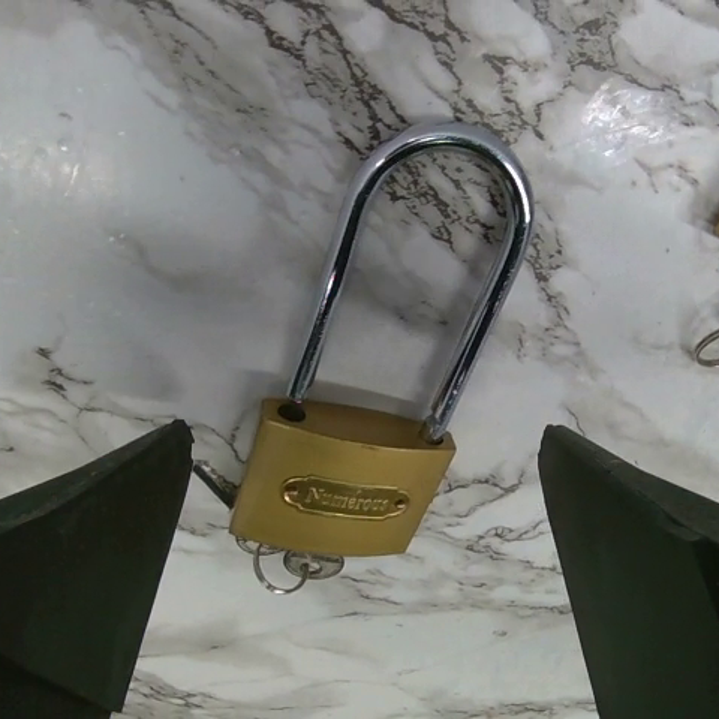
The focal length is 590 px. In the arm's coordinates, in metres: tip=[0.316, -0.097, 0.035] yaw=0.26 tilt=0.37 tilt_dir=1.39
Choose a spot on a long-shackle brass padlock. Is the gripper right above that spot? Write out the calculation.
Long-shackle brass padlock: pixel (343, 478)
Where the gripper would land: (353, 392)
Offset right in the picture ≈ -0.006 m
Offset up in the picture ≈ -0.018 m
Picture right, in the arm's axes = (cos(yaw), sin(yaw)) = (cos(0.26), sin(0.26)) = (0.966, 0.257)
Picture up, in the arm's axes = (-sin(yaw), cos(yaw)) = (-0.257, 0.966)
Move = offset right · picture right + offset up · picture up = -0.006 · (0.966, 0.257) + (-0.018) · (-0.257, 0.966) = (-0.001, -0.019) m
New position = tip + move = (0.316, -0.097) + (-0.001, -0.019) = (0.315, -0.116) m
Distance to move = √((-0.001)² + (-0.019)²) = 0.019 m
Lined up (within 0.02 m)? 0.019 < 0.02, so yes
